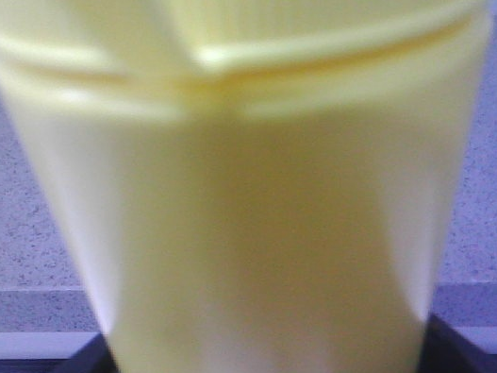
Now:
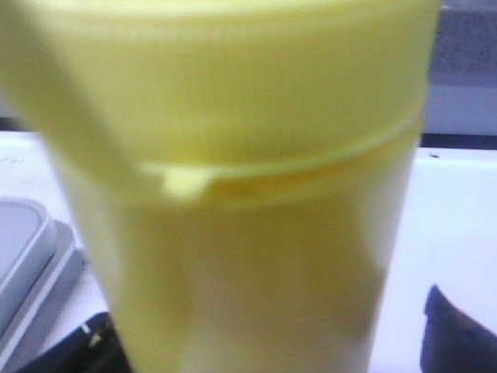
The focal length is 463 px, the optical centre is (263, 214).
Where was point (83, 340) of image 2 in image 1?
on the gripper
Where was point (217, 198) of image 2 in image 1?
moved
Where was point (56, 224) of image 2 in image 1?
out of view
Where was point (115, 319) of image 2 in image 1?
on the gripper
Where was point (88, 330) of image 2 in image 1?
on the gripper
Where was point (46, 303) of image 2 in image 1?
out of view
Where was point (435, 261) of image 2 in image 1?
out of view
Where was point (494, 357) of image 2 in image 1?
on the gripper
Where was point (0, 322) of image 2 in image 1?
out of view
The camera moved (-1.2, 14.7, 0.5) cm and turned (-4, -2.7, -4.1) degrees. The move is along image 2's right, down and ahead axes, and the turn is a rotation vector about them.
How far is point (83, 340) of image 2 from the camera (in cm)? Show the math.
Match in image 1: it moves with the camera, so can't triangulate
Depth by eye ≈ 9.6 cm
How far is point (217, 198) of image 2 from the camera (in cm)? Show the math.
Match in image 1: it moved, so can't triangulate
Depth by eye ≈ 11.2 cm
